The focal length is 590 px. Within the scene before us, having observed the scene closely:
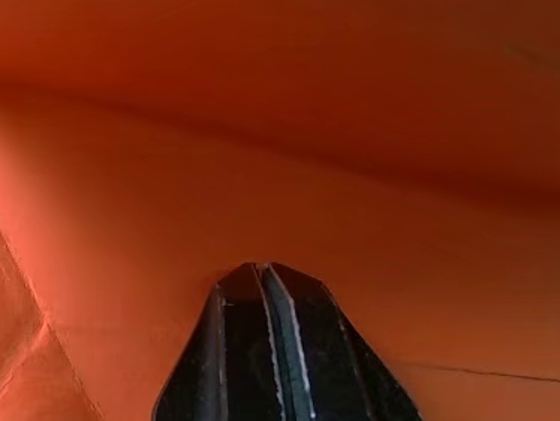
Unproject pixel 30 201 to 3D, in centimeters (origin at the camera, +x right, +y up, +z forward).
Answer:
(-4.3, 0.2, 9.7)

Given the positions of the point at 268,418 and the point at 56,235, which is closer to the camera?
the point at 268,418

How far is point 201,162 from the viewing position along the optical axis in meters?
0.108

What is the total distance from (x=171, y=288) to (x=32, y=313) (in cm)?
2.2

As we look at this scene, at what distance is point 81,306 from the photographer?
89 mm

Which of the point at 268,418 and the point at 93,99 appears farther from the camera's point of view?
the point at 93,99

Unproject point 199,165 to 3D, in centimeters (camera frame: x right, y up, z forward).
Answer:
(-1.5, 0.8, 10.7)

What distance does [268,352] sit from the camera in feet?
0.221

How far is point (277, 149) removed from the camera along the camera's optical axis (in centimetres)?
11.2

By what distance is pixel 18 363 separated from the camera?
8.2cm

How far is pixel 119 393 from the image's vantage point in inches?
3.24

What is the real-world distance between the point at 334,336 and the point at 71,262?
4.7 centimetres

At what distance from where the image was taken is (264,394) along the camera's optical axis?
0.203 ft

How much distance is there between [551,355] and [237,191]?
62mm

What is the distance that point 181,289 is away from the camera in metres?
0.094

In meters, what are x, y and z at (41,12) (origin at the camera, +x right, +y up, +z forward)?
(-0.035, 0.029, 0.085)

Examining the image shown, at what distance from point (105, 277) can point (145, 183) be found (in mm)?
19

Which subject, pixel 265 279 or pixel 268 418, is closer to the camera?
pixel 268 418

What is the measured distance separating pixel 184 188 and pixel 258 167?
0.57 inches

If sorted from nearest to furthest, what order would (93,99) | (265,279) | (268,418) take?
1. (268,418)
2. (265,279)
3. (93,99)

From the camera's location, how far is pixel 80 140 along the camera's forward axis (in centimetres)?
10.5

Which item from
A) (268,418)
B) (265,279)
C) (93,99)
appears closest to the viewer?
(268,418)

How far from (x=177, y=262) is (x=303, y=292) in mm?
27
